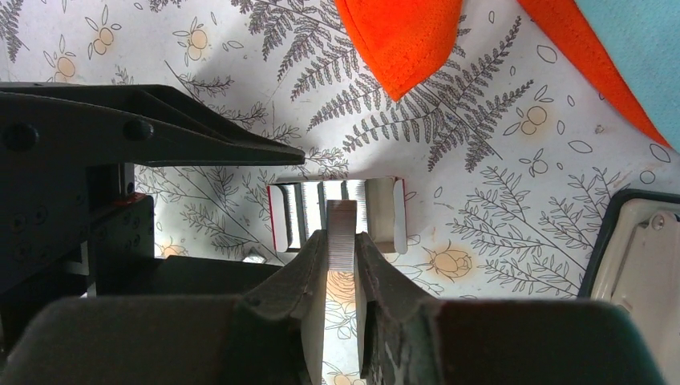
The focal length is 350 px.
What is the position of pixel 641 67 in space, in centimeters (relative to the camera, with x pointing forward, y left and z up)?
(13.4, -11.6, 5.0)

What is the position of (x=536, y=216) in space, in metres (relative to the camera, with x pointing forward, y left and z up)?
(0.170, -0.096, -0.010)

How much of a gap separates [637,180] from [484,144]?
0.069 meters

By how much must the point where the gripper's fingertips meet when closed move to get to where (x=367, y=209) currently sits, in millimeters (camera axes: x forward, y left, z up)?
(36, -14, 11)

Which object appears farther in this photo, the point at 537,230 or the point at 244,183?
the point at 244,183

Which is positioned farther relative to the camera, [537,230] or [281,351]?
[537,230]

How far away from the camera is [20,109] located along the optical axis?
90mm

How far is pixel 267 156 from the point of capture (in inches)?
6.24

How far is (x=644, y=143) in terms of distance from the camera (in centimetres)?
15.3

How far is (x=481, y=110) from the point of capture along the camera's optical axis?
165 millimetres

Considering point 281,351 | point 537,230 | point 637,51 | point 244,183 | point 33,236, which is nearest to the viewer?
point 281,351

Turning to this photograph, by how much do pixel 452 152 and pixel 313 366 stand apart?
128 mm

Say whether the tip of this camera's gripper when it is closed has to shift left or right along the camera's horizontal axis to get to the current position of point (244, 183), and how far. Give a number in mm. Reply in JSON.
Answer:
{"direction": "left", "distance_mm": 56}

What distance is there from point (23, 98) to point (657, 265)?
0.219 meters

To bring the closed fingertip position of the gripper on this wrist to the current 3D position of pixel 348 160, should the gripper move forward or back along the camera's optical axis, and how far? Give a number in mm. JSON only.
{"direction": "forward", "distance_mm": 36}

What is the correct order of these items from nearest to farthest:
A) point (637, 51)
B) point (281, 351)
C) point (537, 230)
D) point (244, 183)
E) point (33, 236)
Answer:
1. point (281, 351)
2. point (33, 236)
3. point (637, 51)
4. point (537, 230)
5. point (244, 183)

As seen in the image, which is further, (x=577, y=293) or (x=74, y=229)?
(x=577, y=293)

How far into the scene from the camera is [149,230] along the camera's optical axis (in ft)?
0.625

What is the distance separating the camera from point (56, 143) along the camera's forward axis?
0.099m

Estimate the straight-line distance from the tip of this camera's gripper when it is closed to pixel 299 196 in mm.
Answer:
52

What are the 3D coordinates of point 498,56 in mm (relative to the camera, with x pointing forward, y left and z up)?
(158, -71, 64)

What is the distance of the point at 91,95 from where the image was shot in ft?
0.403

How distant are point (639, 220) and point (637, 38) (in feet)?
0.248

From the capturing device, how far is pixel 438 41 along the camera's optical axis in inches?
5.76

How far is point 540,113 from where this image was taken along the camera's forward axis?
15.9 cm

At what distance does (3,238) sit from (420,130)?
16.4 centimetres

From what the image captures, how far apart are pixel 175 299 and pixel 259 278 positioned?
15.5 centimetres
